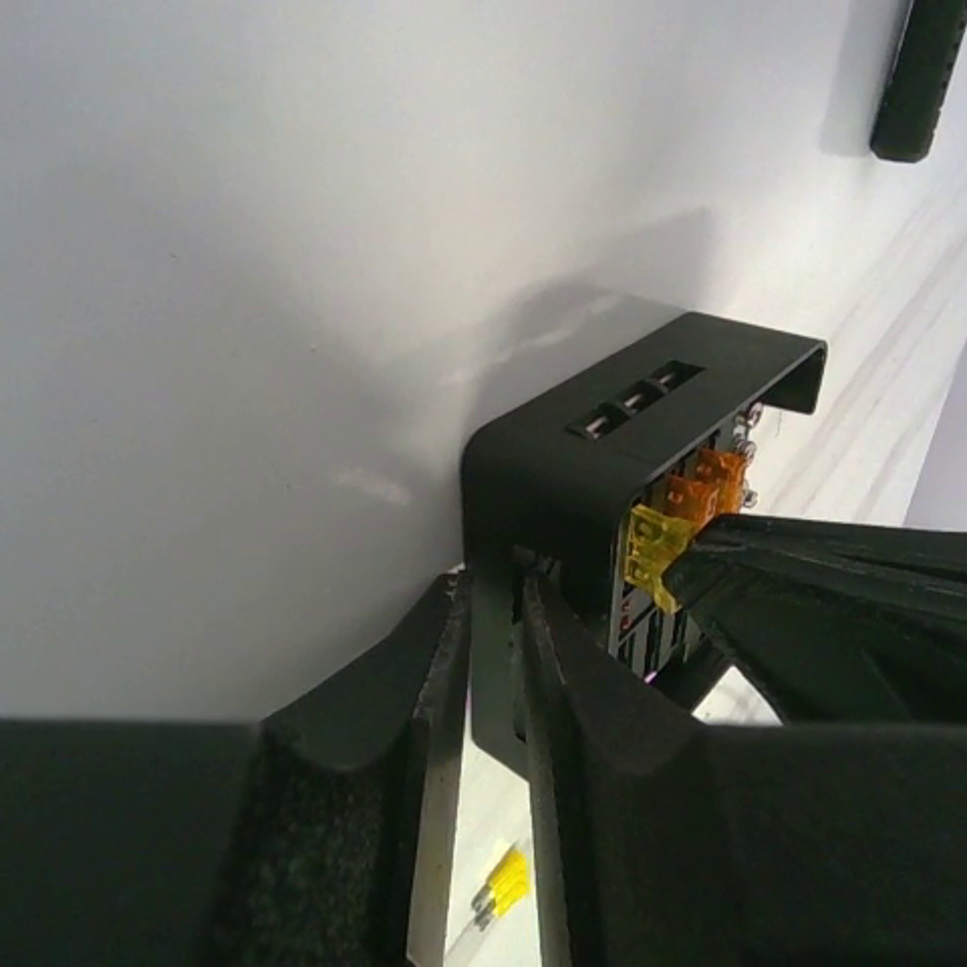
Should a centred tool travel away from or towards the left side of the frame to grab the dark bar?
away from

If the gripper's shell got scuffed by the dark bar, which side, right or left in the camera's view, would the scuff least likely be on?
left

If something struck the fuse box @ (657, 403) on its right as seen in the photo, would the fuse box @ (657, 403) move toward the edge or the middle of the frame?
the middle

